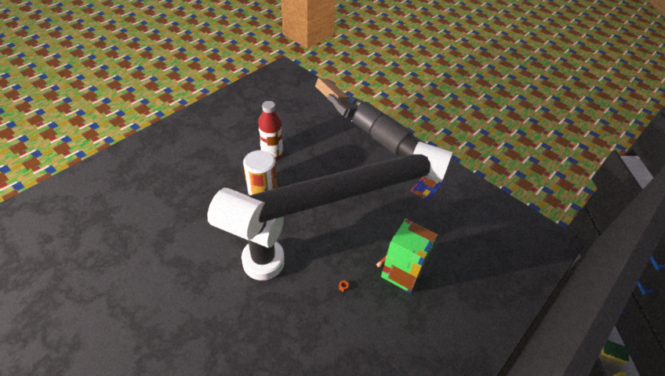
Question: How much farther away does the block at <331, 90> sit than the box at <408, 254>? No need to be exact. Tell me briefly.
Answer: About 187 mm.

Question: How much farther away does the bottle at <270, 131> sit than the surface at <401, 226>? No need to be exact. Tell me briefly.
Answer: About 211 mm.

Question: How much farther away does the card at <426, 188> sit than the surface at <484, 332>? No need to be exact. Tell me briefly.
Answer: About 245 mm.

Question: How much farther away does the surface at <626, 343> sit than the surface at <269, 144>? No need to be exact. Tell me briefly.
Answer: About 412 mm.

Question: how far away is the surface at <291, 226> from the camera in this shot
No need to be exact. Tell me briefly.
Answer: Approximately 1040 mm.

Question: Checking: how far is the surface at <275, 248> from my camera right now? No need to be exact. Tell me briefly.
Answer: Approximately 957 mm.

